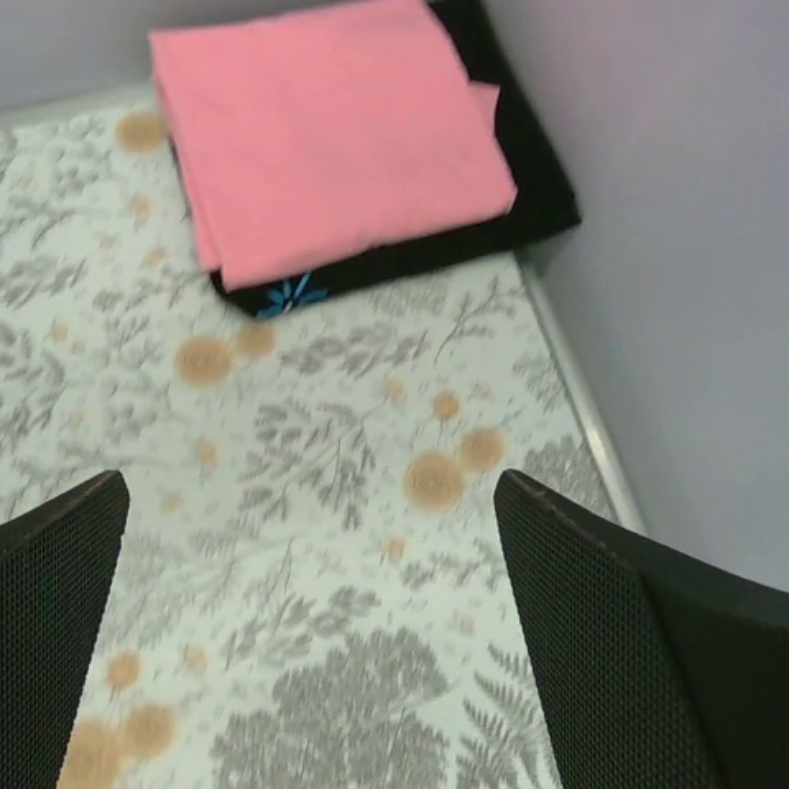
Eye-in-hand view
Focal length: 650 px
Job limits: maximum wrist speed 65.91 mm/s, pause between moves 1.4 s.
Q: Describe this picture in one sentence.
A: Folded pink fabric lies on top of black fabric on a pale surface printed with grey plants and orange dots, beside plain grey walls, with two dark gripper jaws in the foreground.
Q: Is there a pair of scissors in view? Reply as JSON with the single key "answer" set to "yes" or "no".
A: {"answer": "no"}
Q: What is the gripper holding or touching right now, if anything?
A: The gripper's jaws are open and are not holding anything.
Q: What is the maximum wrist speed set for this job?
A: 65.91 mm/s
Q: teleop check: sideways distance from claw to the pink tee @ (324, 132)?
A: 0.6 cm to the right.
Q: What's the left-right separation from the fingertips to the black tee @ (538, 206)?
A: 15.9 cm to the right.
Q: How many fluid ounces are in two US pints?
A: 32 fluid ounces
